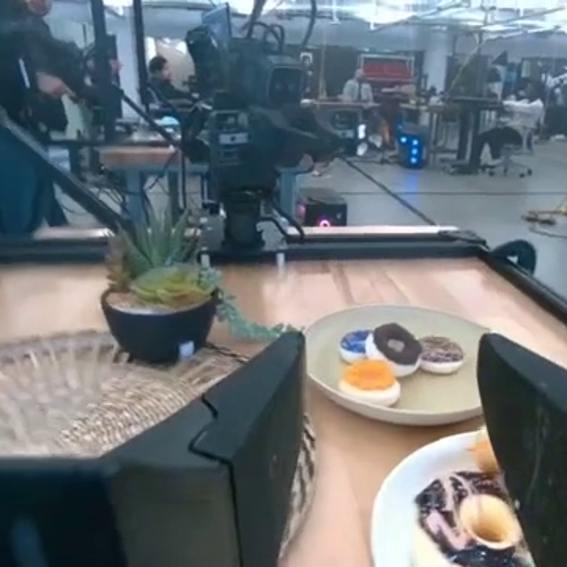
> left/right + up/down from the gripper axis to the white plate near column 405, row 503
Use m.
right: 0.030 meters / down: 0.174 meters
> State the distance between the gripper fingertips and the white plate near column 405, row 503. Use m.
roughly 0.227 meters
